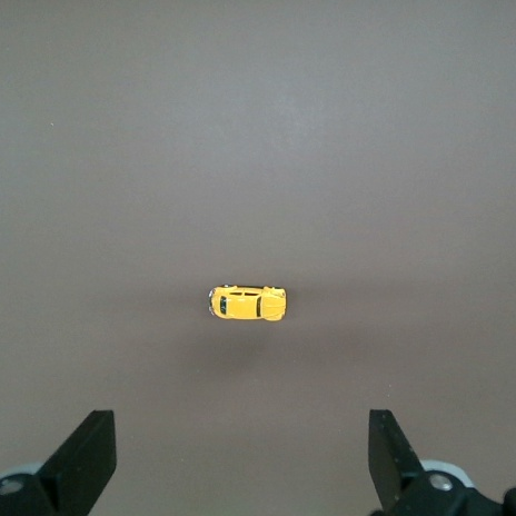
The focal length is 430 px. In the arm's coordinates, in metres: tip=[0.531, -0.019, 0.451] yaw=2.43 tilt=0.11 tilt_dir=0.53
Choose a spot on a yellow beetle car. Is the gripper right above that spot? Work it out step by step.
Yellow beetle car: pixel (234, 301)
Where the gripper would land: (273, 237)
Error right in the image ≈ -0.055 m
Error up in the image ≈ -0.083 m
Image right, in the arm's axes = (cos(yaw), sin(yaw)) = (cos(2.43), sin(2.43)) = (-0.757, 0.653)
Image up, in the arm's axes = (-sin(yaw), cos(yaw)) = (-0.653, -0.757)
Move = error right · image right + error up · image up = -0.055 · (-0.757, 0.653) + (-0.083) · (-0.653, -0.757) = (0.096, 0.027) m
Goal = tip + move = (0.531, -0.019) + (0.096, 0.027) = (0.627, 0.008) m
Distance to move = √(0.096² + 0.027²) = 0.100 m
Lined up (within 0.02 m)? 0.100 ≥ 0.02, so no
